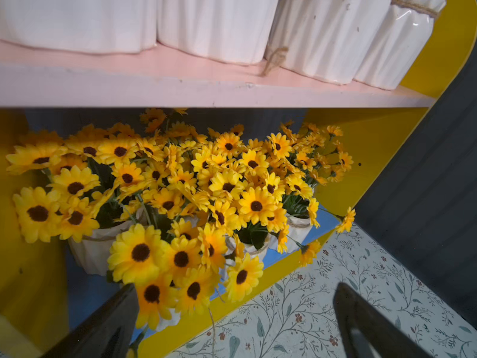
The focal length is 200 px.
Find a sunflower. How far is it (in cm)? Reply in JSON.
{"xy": [37, 205], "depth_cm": 14.7}
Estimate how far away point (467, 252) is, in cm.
54.1
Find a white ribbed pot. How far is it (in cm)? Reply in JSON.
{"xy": [325, 30], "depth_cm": 14.6}
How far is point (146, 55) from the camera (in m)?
0.098
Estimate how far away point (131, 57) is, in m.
0.090
